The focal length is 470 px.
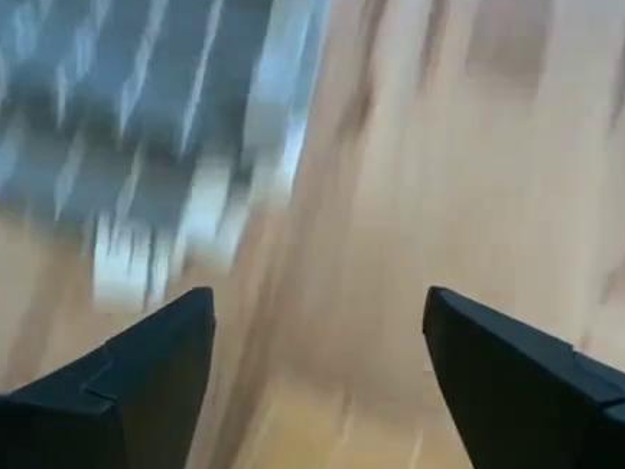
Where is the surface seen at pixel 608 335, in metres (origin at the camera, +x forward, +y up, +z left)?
(0.262, -0.053, -0.155)

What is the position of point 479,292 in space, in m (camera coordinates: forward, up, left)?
(0.256, -0.030, -0.087)

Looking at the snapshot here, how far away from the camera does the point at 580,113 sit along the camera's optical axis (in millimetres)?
287

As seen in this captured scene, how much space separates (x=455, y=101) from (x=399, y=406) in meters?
0.171

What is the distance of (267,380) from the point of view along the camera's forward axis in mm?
232

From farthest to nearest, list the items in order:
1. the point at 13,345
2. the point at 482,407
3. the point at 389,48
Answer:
the point at 389,48
the point at 13,345
the point at 482,407

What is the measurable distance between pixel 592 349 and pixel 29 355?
11.35 inches

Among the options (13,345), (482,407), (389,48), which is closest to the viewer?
(482,407)

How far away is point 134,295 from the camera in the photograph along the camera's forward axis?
0.752 feet

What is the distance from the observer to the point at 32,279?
0.224 metres

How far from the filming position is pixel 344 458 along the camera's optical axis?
23.0 centimetres

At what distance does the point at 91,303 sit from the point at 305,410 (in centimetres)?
12.0

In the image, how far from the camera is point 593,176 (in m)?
0.279

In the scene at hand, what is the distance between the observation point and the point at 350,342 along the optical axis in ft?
0.792

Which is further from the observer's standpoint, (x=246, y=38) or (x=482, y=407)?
(x=246, y=38)

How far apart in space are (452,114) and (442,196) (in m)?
0.050

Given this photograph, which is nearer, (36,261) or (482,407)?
(482,407)

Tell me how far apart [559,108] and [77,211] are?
27.8 cm

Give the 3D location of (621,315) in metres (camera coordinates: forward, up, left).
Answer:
(0.265, -0.043, -0.163)

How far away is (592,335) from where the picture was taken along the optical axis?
0.261 metres

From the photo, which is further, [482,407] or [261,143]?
[261,143]

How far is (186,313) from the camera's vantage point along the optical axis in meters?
0.087

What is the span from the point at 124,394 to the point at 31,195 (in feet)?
0.710
